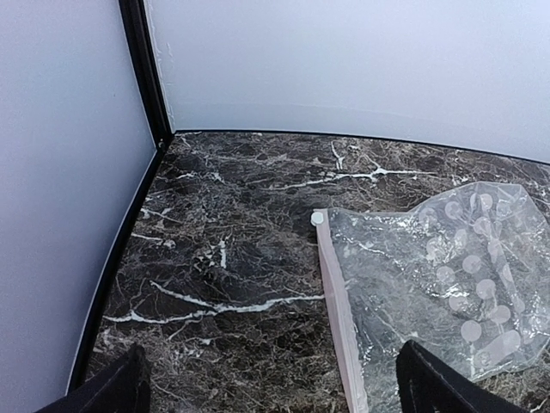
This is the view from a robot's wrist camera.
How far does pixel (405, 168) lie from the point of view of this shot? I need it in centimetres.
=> 44.7
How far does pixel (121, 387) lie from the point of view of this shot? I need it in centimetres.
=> 6.8
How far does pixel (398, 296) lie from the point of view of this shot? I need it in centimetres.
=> 30.4
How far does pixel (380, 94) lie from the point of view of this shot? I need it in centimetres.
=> 46.6
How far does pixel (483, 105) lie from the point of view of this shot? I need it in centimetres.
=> 44.2
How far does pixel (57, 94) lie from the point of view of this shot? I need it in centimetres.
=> 25.9
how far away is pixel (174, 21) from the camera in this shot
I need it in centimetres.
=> 39.6
